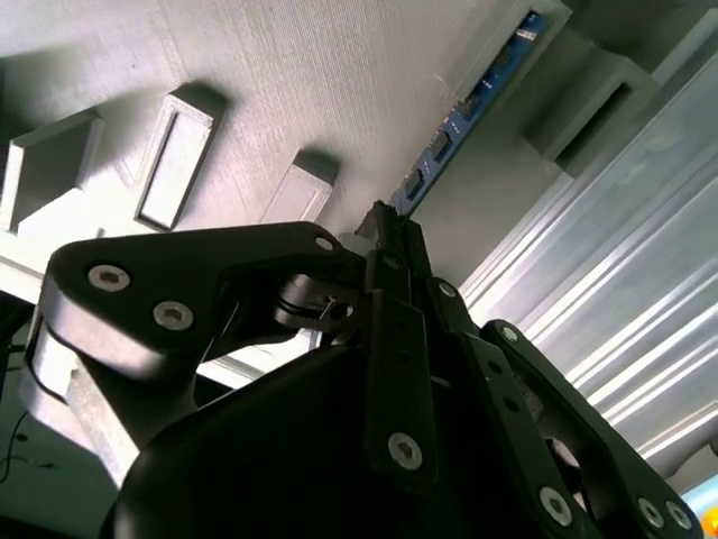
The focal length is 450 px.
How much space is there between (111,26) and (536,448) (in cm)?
17.3

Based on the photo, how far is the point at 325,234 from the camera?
125 millimetres

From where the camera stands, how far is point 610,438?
97mm

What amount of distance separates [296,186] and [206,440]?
116 millimetres

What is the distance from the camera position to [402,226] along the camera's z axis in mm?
151

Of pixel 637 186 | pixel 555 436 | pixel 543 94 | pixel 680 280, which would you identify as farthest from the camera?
pixel 680 280

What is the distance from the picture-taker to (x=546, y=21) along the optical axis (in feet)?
0.39

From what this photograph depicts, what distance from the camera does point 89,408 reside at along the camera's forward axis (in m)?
0.07

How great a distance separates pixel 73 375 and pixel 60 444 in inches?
73.45

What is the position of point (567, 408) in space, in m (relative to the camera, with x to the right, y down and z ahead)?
(0.049, 0.033, 0.103)

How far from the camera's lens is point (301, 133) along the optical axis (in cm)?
16.4

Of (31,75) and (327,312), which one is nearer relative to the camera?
(327,312)

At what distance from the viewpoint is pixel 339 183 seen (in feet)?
0.57

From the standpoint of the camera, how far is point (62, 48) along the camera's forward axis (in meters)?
0.15

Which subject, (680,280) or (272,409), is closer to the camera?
(272,409)

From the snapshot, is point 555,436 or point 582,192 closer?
point 555,436

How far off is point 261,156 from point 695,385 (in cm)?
24.9

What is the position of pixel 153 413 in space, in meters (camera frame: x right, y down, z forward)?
(-0.032, 0.023, 0.069)

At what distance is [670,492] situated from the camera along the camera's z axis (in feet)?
0.30

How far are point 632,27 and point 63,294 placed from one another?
0.569ft

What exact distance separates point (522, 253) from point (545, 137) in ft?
0.20

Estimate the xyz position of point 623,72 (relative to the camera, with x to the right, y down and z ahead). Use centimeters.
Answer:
(7.7, -5.6, 12.7)

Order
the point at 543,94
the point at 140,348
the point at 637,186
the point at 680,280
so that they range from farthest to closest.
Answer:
the point at 680,280
the point at 637,186
the point at 543,94
the point at 140,348
